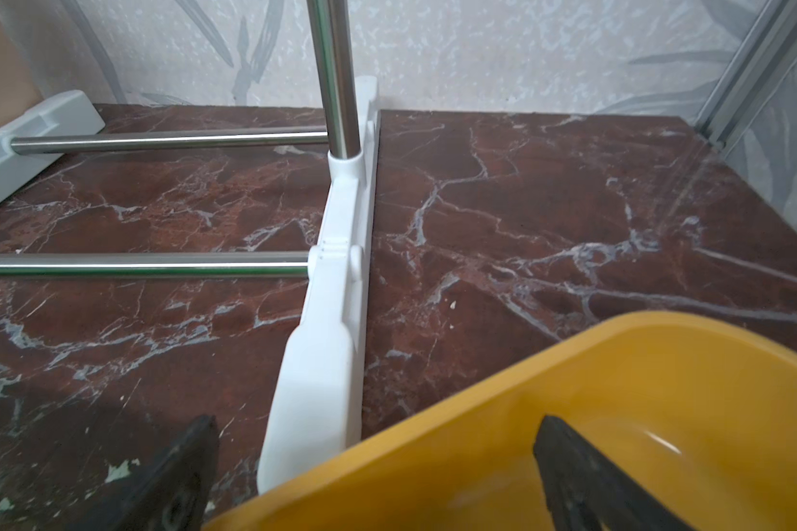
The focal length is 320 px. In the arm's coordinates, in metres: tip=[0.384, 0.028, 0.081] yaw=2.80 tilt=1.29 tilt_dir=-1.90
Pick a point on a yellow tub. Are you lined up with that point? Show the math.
Yellow tub: at (717, 417)
Spot straight below the gripper: (377, 435)
Error right in the image ≈ 0.133 m
Error up in the image ≈ 0.018 m
Image right, in the arm's axes = (cos(yaw), sin(yaw)) = (cos(2.80), sin(2.80)) = (-0.942, 0.335)
Image up, in the arm's axes = (-sin(yaw), cos(yaw)) = (-0.335, -0.942)
Move = error right × image right + error up × image up = 0.133 × (-0.942, 0.335) + 0.018 × (-0.335, -0.942) = (-0.131, 0.028) m
Goal = tip + move = (0.384, 0.028) + (-0.131, 0.028) = (0.253, 0.056) m
Length of the move = √((-0.131)² + 0.028²) = 0.134 m
Lined up (within 0.02 m)? 0.134 ≥ 0.02, so no
